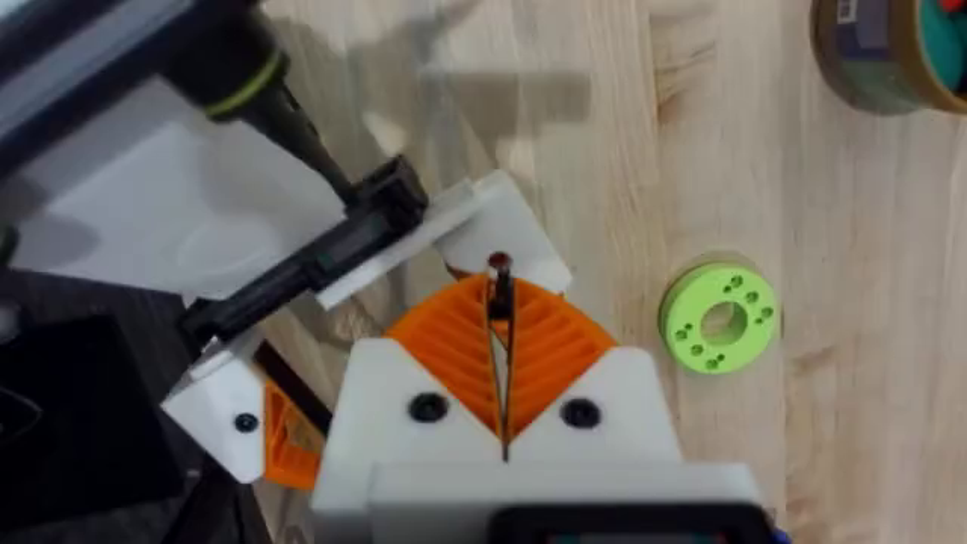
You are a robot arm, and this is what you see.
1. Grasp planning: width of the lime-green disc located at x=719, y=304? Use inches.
I'd estimate 3.5 in.
